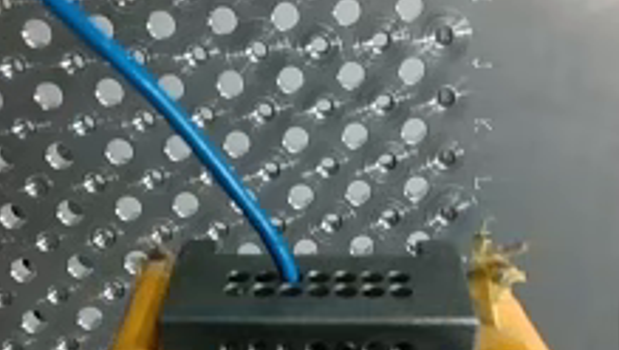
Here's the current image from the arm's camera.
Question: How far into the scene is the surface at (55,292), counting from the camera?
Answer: 304 mm

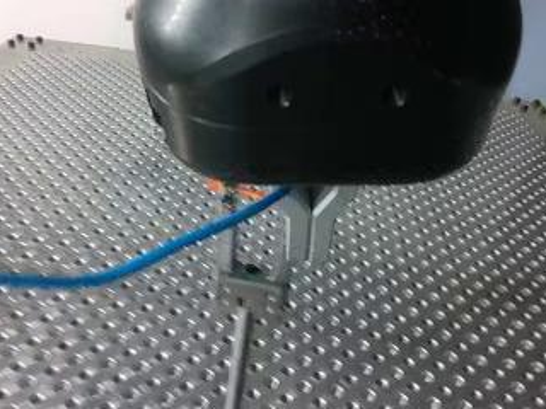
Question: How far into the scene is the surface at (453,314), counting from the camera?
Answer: 388 mm

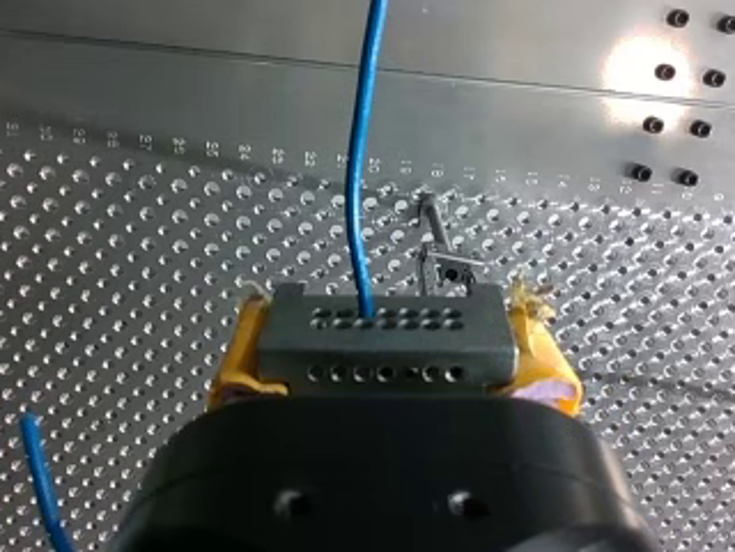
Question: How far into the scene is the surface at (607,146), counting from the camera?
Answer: 424 mm

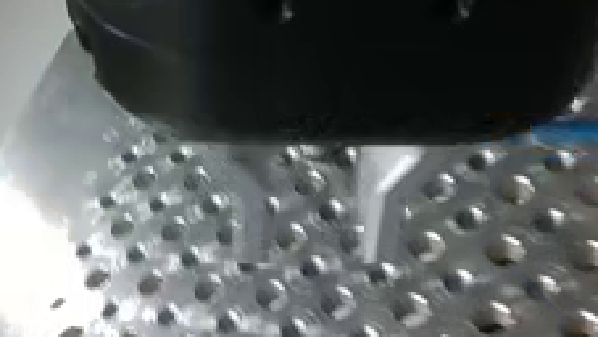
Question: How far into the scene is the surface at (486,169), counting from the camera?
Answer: 229 mm

